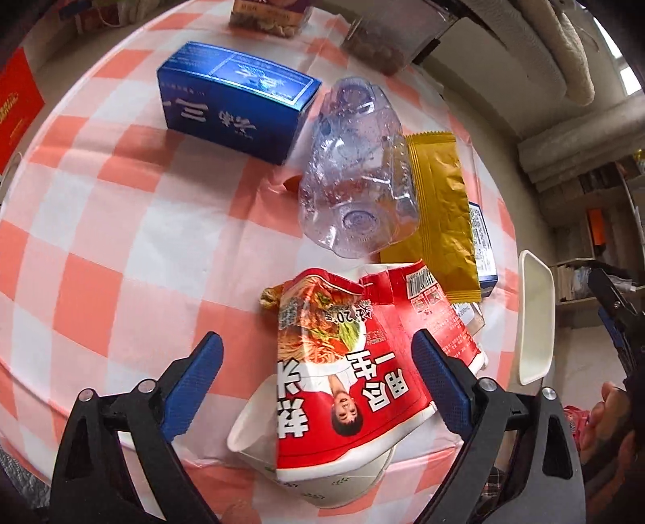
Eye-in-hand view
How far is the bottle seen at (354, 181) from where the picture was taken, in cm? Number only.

10.0

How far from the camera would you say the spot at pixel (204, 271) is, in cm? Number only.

14.4

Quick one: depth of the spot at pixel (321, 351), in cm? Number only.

9.4

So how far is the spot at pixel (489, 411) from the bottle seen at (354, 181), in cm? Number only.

10.0

